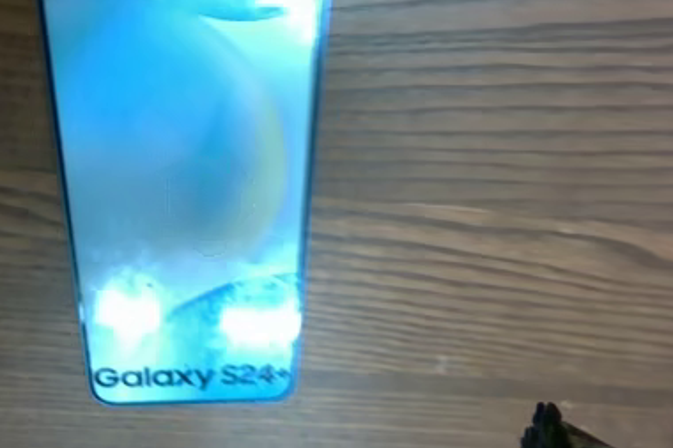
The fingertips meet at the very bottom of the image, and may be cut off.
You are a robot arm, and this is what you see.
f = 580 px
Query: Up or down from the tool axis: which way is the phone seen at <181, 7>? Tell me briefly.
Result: Move the gripper up.
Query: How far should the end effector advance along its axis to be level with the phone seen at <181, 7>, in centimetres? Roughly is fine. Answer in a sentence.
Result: Along where the gripper points, the separation between its tips and the phone seen at <181, 7> is 9 cm.
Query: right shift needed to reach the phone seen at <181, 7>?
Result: No.
